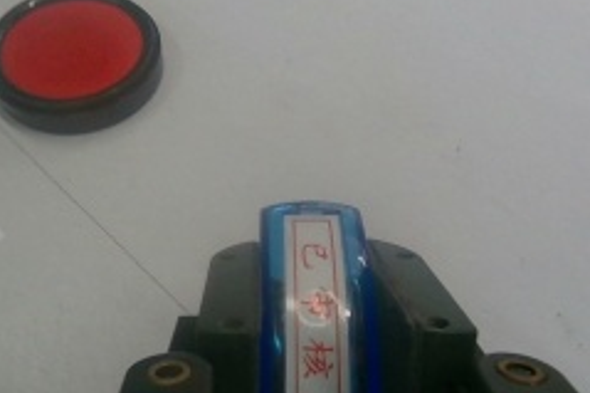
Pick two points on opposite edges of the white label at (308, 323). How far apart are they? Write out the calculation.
Actual size ≈ 1.0 cm
Opposite edges: (285, 323), (346, 323)
Apparent size = 346 − 285 = 61 px
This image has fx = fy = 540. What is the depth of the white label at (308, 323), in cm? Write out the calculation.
Depth = focal length × actual size / apparent size = 540 × 1.0 / 61 = 8.9 cm
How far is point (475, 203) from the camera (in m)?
0.195
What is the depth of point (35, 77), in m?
0.201
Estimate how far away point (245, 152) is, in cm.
20.3
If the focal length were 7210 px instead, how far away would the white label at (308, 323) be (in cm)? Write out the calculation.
Depth = focal length × actual size / apparent size = 7210 × 1.0 / 61 = 118.2 cm
